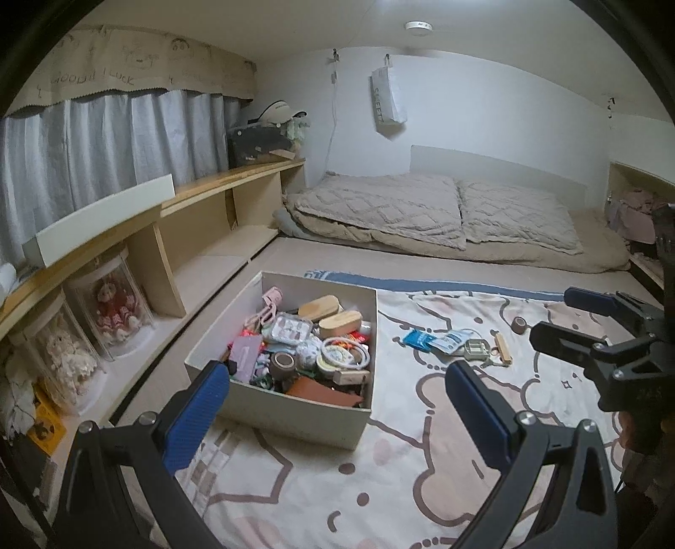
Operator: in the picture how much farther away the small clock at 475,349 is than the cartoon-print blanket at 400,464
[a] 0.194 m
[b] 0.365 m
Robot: a
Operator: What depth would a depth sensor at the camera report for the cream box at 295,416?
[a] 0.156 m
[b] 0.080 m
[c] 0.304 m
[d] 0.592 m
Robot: c
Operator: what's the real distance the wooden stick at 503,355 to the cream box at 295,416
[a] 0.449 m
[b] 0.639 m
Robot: a
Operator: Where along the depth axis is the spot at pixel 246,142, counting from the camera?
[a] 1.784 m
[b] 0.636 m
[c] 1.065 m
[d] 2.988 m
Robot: c
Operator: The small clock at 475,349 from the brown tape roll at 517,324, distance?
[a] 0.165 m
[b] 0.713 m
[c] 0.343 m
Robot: a
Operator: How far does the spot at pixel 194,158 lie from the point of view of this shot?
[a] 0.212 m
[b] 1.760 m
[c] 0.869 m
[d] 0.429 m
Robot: c
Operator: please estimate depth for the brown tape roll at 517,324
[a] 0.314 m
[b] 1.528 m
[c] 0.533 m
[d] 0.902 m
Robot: c
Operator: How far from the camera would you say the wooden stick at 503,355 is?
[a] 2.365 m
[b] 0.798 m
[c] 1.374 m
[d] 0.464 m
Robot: d
